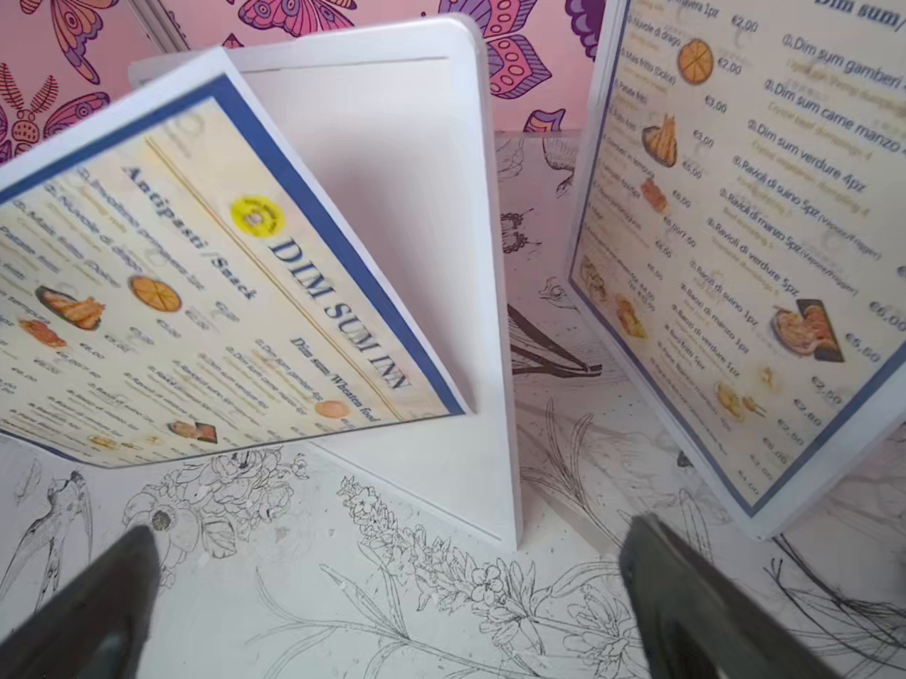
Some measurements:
the menu at pixel (838, 146) left-right relation to gripper = right
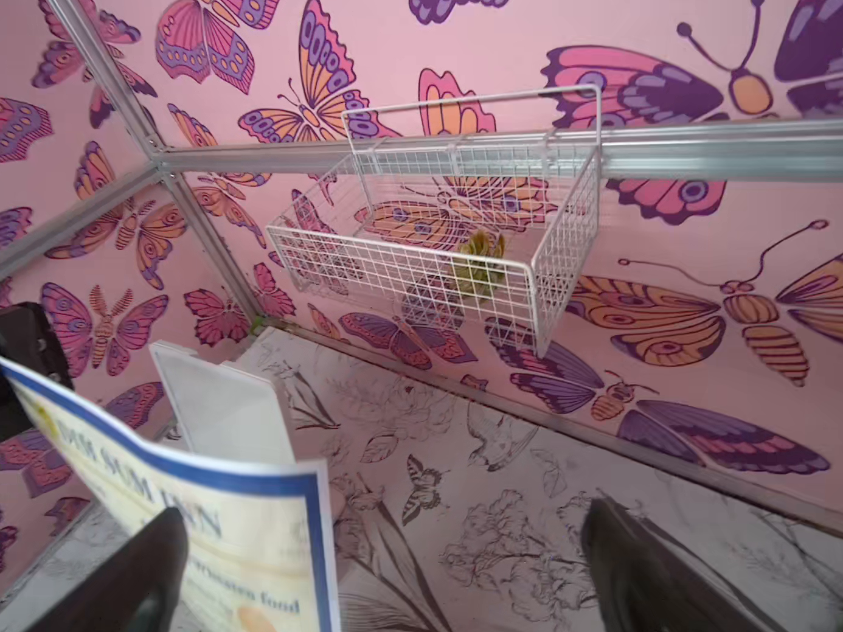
the menu at pixel (256, 512) left-right relation to gripper = left
